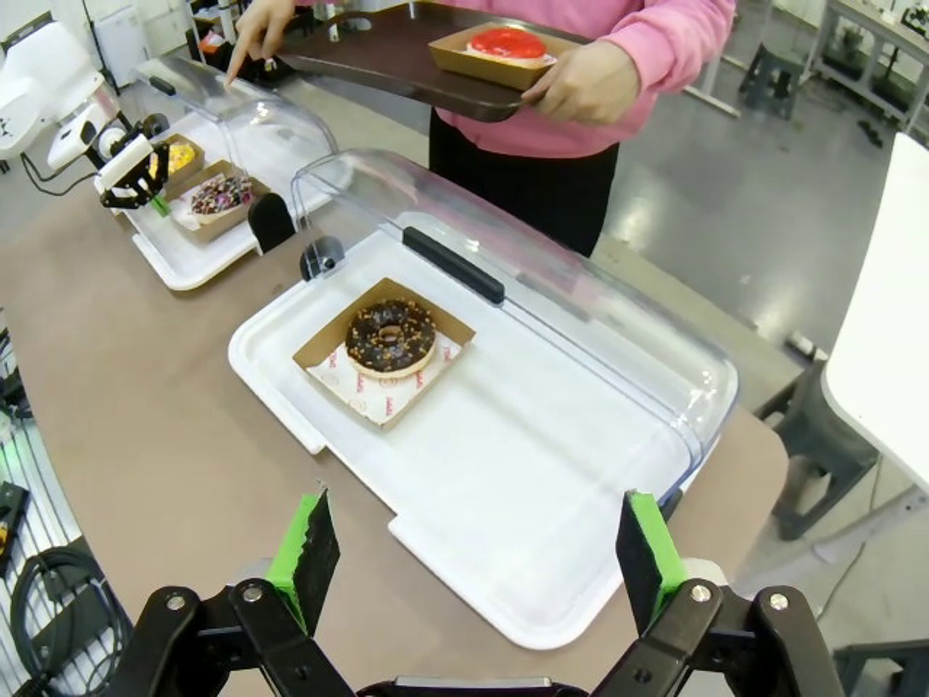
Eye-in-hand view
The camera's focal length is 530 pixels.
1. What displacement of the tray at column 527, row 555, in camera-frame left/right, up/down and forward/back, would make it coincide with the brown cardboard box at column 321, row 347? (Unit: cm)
left by 20.4 centimeters, up by 18.1 centimeters, forward by 10.4 centimeters
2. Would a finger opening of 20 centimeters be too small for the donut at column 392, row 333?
no
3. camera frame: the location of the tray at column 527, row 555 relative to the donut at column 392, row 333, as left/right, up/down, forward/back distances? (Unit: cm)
right by 12.9 centimeters, down by 19.6 centimeters, back by 10.6 centimeters
